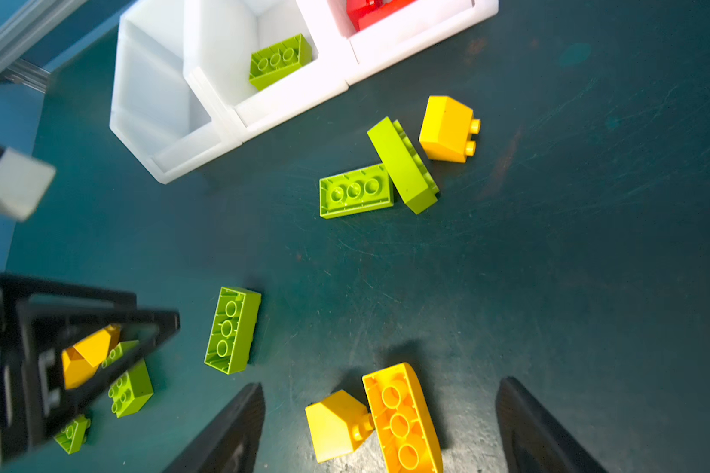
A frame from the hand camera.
Operator: Which way, left or right, would the larger yellow lego at (449, 126) travel in the picture if someone kicked it straight at the green brick at (237, 310)?
Robot: Left.
Operator: Which half of the frame is the better place to drop a tool that must not touch the green brick at (237, 310), right or left?
Robot: Right.
